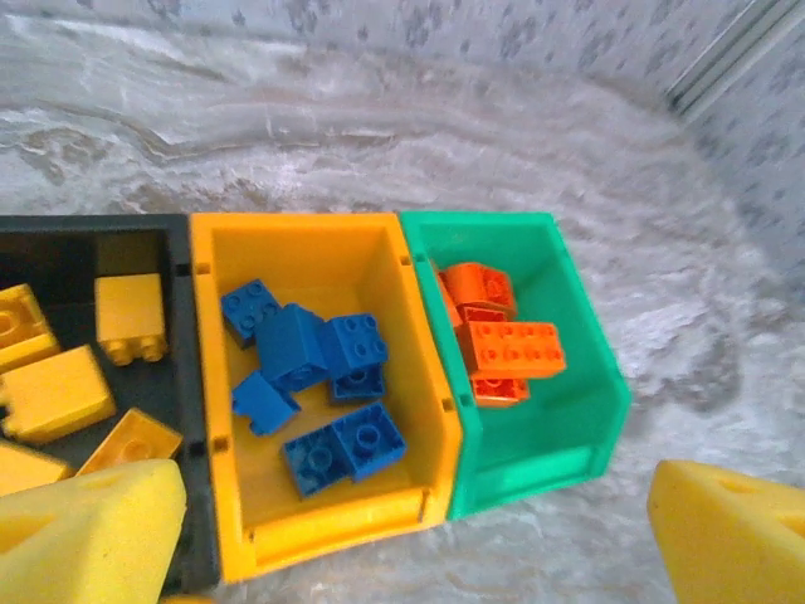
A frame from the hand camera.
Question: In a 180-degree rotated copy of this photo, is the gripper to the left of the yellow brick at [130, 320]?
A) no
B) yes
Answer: B

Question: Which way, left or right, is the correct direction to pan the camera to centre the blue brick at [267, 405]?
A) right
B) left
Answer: B

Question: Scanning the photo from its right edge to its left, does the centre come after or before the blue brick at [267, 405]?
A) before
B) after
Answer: A

